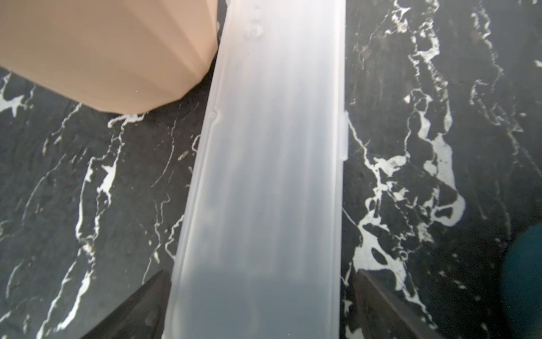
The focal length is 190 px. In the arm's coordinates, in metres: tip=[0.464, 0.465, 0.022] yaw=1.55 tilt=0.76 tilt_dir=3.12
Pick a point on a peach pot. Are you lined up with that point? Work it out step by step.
Peach pot: pixel (102, 52)
Where the gripper would land if lowered straight down: (263, 279)
Gap right in the picture ~ -0.060 m
Gap up in the picture ~ 0.080 m
Picture right, in the arm's axes = (cos(yaw), sin(yaw)) = (cos(1.55), sin(1.55)) = (0.021, 1.000)
Picture up, in the arm's axes = (-sin(yaw), cos(yaw)) = (-1.000, 0.021)
Move = gap right * picture right + gap up * picture up = -0.060 * (0.021, 1.000) + 0.080 * (-1.000, 0.021) = (-0.081, -0.058) m
New position = tip + move = (0.464, 0.465) + (-0.081, -0.058) = (0.383, 0.407) m
Length of the move = sqrt((-0.081)**2 + (-0.058)**2) = 0.100 m
Lined up (within 0.02 m)? 0.100 >= 0.02, so no
